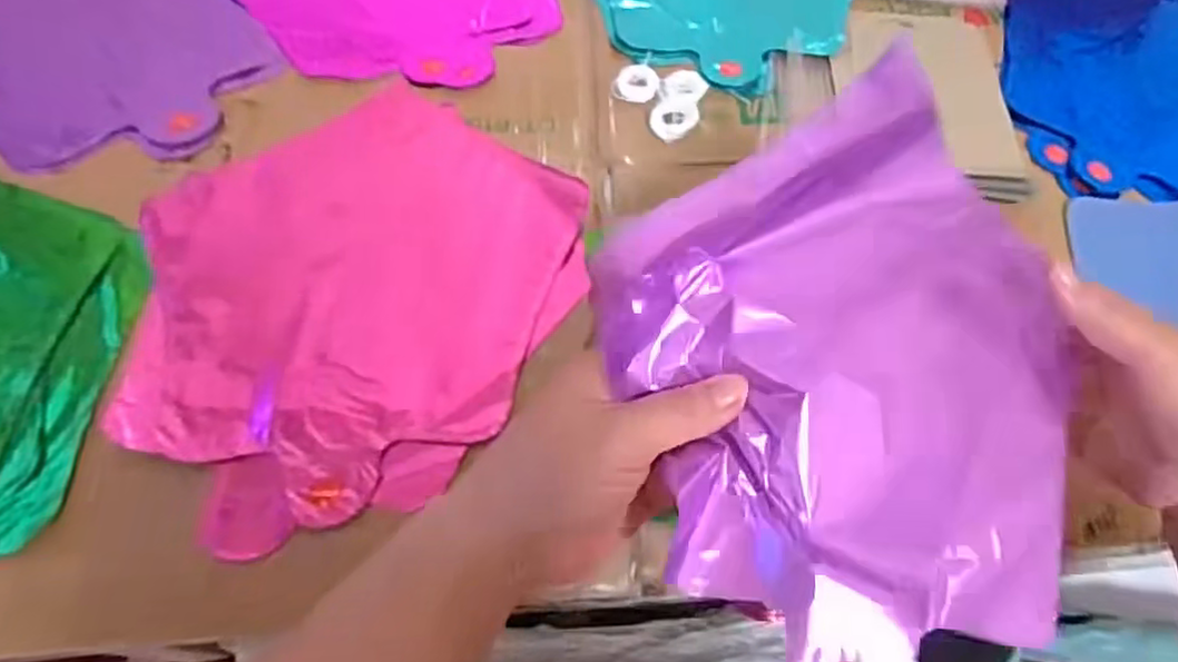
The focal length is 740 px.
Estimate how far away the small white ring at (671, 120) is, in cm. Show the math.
Opposite edges: (648, 119), (700, 119)
Actual span: about 3.3 cm
Span in pixels = 700 - 648 = 52 px
Distance = focal length * actual span / span in pixels = 740 * 3.3 / 52 = 47.0 cm
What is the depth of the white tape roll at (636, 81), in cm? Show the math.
Opposite edges: (612, 84), (661, 84)
Actual span: about 3.3 cm
Span in pixels = 661 - 612 = 49 px
Distance = focal length * actual span / span in pixels = 740 * 3.3 / 49 = 49.8 cm
